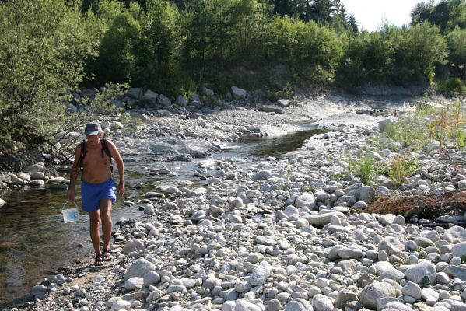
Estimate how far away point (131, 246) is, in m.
7.426
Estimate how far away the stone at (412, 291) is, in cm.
451.2
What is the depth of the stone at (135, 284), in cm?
580.9
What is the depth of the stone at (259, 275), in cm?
525.0
